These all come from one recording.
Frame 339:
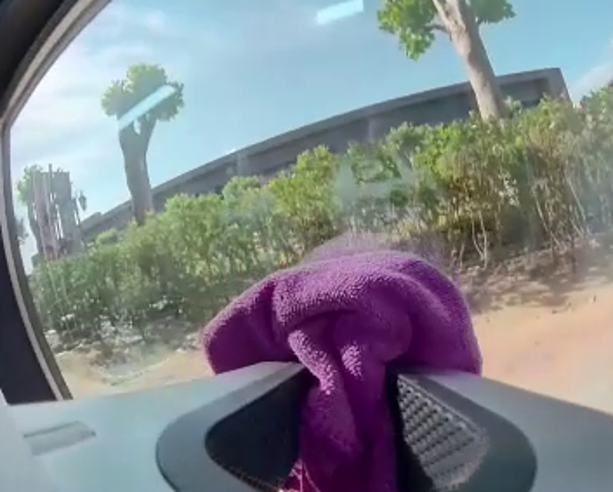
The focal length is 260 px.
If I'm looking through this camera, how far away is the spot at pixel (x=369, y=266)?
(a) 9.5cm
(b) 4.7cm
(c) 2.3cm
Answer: a
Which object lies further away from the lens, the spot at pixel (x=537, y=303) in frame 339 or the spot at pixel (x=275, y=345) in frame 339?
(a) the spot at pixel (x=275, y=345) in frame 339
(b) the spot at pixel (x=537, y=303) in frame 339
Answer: b
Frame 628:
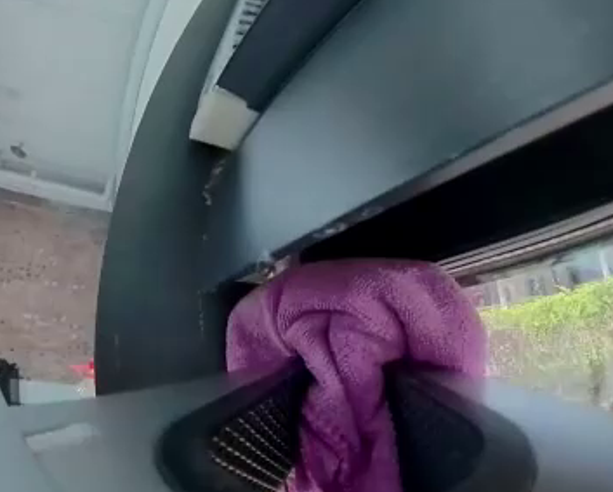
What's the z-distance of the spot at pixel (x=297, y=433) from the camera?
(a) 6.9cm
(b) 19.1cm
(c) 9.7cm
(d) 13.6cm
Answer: c
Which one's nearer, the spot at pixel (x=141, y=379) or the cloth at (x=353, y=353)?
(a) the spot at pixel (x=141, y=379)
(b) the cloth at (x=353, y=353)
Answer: b
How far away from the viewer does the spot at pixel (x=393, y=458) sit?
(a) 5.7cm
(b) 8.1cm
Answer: b
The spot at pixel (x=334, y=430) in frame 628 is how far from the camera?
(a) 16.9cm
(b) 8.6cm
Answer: b
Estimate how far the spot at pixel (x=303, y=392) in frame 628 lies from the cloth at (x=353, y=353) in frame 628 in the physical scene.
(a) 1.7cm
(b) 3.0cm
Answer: b
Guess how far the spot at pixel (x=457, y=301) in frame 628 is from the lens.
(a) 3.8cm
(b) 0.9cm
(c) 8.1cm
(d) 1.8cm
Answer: c
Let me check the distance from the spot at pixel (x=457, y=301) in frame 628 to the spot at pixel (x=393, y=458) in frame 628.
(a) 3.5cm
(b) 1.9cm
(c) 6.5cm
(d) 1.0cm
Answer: c
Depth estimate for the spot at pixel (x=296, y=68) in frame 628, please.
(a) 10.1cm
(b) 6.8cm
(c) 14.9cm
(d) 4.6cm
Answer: a
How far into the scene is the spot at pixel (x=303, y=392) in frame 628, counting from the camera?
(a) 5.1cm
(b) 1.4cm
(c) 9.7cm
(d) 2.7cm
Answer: c
